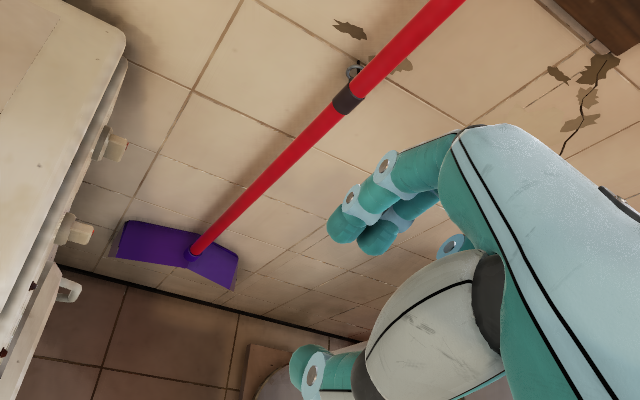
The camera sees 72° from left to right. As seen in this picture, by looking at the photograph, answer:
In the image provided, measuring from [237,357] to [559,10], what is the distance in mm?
1049

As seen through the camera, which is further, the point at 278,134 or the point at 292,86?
the point at 278,134

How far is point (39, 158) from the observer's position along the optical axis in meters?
0.328

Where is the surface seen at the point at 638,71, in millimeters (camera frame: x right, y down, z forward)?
(330, -133, 453)

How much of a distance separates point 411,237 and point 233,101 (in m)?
0.417

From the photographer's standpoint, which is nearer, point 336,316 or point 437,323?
point 437,323

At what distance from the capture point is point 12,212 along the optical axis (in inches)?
11.92

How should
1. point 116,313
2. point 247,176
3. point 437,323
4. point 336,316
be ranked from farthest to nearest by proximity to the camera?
point 336,316, point 116,313, point 247,176, point 437,323

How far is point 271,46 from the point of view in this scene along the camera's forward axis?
0.458 meters

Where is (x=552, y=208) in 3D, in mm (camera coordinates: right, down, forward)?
(48, 2, 91)

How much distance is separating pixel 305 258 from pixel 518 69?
1.825ft

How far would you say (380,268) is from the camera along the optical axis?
91.0 cm

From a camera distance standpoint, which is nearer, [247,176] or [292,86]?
[292,86]

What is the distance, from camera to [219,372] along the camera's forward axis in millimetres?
1111

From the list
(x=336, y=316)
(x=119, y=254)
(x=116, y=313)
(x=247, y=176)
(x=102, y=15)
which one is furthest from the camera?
(x=336, y=316)

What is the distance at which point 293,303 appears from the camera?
1.129m

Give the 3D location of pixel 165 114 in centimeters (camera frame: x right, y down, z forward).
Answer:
(-19.7, -10.9, 55.7)

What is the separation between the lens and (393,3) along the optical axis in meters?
0.408

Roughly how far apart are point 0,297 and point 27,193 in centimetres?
7.4

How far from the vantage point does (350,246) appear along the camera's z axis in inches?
32.84

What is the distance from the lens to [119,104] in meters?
0.548

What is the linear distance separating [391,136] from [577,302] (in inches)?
19.82

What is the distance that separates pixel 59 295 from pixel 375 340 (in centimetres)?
66.6
